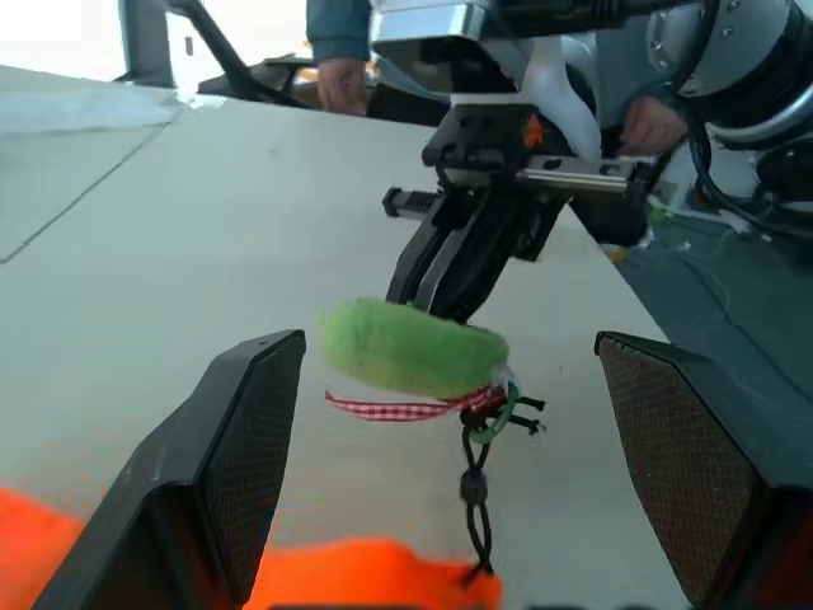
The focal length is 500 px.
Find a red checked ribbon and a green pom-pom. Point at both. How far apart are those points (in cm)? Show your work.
Red checked ribbon: pixel (487, 399), depth ~ 15.4 cm
Green pom-pom: pixel (396, 348), depth ~ 13.9 cm
Offset across the image ~ 3.3 cm
Depth offset = 15.4 - 13.9 = 1.5 cm
Distance = sqrt(offset across the image**2 + depth offset**2) = sqrt(3.3**2 + 1.5**2) = 3.6 cm
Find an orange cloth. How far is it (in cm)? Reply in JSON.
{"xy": [382, 572], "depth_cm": 13.6}
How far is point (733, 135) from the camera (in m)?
0.267
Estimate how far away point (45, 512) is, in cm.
14.0
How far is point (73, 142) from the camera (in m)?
0.423
